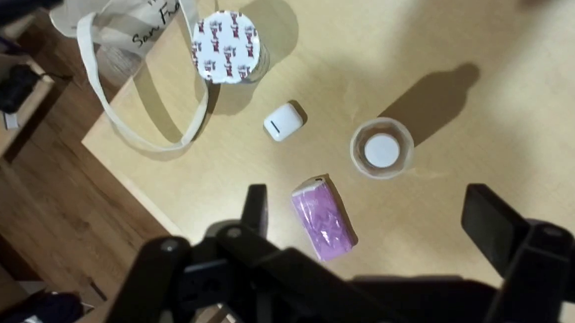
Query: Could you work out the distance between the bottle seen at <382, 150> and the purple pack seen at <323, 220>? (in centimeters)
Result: 23.0 centimeters.
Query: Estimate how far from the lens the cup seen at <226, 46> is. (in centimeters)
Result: 48.6 centimeters.
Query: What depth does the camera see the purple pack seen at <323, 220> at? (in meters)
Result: 0.535 meters.
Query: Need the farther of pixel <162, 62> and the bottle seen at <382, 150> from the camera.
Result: Pixel <162, 62>.
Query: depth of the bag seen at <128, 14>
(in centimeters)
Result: 59.9 centimeters.
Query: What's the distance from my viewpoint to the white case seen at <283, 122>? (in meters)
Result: 0.540 meters.
